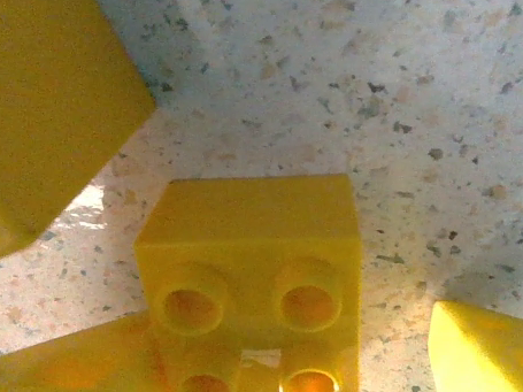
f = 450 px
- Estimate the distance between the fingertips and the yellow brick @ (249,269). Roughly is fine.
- About 0.04 m from the yellow brick @ (249,269).
